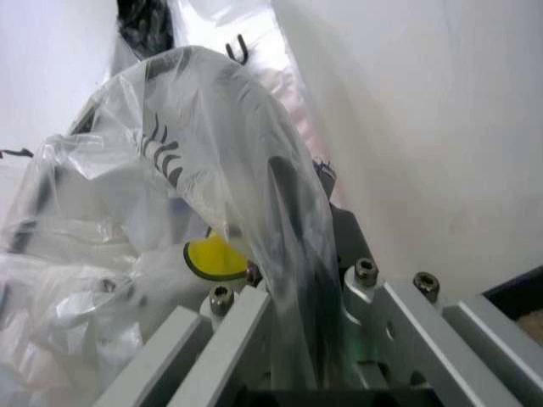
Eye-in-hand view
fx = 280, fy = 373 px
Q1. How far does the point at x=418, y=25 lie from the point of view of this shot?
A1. Roughly 39.5 cm.

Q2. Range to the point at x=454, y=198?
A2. Roughly 42.8 cm.

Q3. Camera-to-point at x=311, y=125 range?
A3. Roughly 36.3 cm.

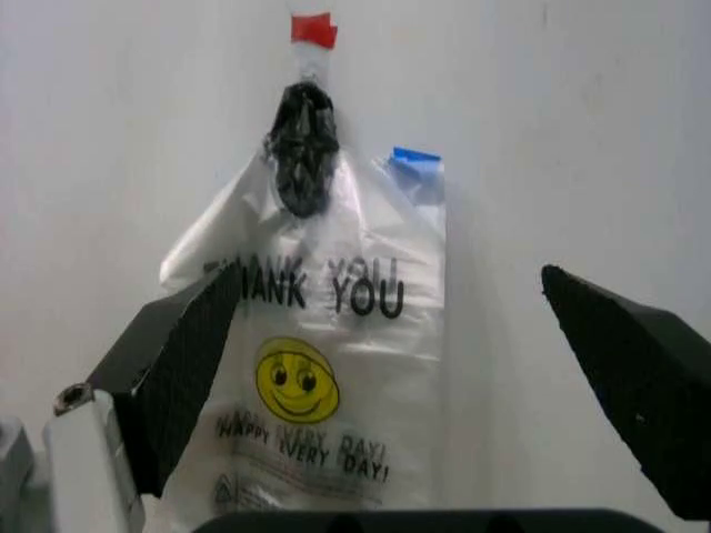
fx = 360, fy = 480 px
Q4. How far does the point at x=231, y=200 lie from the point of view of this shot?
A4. Roughly 40.7 cm.

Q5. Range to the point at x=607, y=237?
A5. Roughly 37.7 cm.

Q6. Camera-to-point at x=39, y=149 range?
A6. Roughly 54.4 cm.

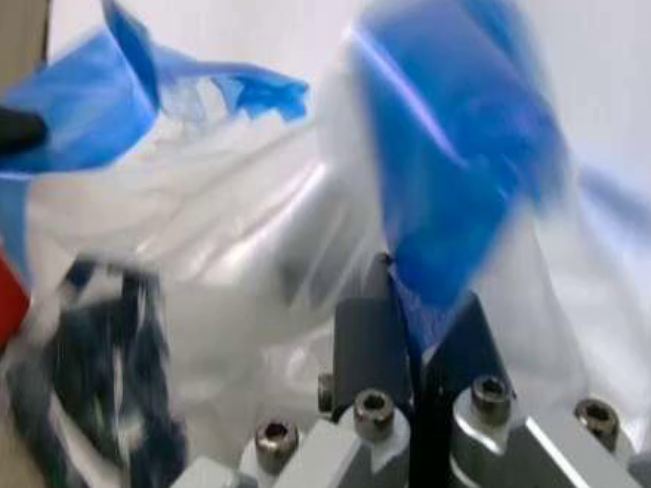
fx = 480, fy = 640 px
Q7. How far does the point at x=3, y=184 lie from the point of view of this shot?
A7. Roughly 20.8 cm.

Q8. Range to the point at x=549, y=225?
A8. Roughly 29.0 cm.

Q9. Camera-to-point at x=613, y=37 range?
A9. Roughly 30.2 cm.

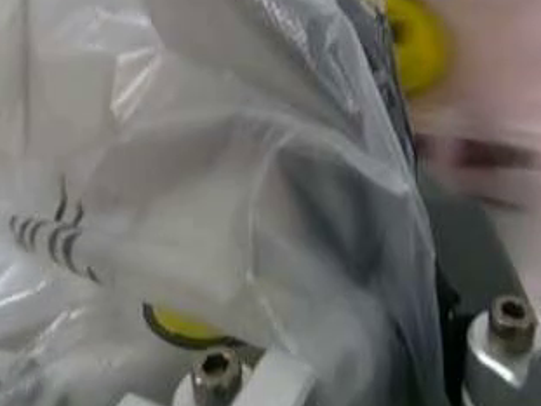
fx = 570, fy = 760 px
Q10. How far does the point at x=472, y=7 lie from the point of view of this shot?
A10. Roughly 33.0 cm.

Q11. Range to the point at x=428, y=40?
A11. Roughly 35.3 cm.

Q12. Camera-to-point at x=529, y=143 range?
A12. Roughly 33.2 cm.

